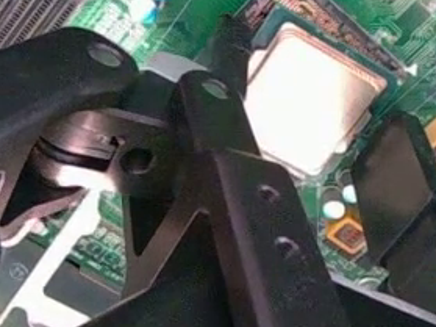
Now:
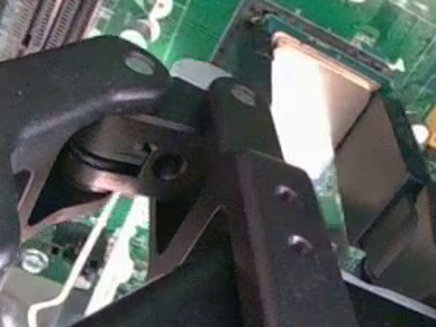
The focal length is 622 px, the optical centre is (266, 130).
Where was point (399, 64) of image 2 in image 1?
[412, 68]
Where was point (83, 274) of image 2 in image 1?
[42, 220]
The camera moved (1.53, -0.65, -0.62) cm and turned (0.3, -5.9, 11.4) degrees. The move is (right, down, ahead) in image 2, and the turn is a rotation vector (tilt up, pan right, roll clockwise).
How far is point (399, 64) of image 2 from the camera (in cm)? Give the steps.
Same point in image 1: (412, 68)
Lens distortion: small
Corrected for the turn = (412, 68) rotated by (-0.3, 5.9, -11.4) degrees = (465, 35)
Shift in x = 465 − 399 = 66 px
Pixels from centre = 465 − 266 = 199 px
Depth = (focal length × move right − pixels from centre × move ahead) ÷ shift = (622 × 1.53 − 199 × (-0.62)) ÷ 66 = (951.66 − (-123.38)) ÷ 66 = 1075.04 ÷ 66 = 16.3 cm
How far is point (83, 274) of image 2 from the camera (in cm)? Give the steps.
Same point in image 1: (42, 220)
Lens distortion: small
Corrected for the turn = (42, 220) rotated by (-0.3, 5.9, -11.4) degrees = (133, 256)
Shift in x = 133 − 83 = 50 px
Pixels from centre = 133 − 266 = -133 px
Depth = (focal length × move right − pixels from centre × move ahead) ÷ shift = (622 × 1.53 − (-133) × (-0.62)) ÷ 50 = (951.66 − 82.46) ÷ 50 = 869.2 ÷ 50 = 17.4 cm
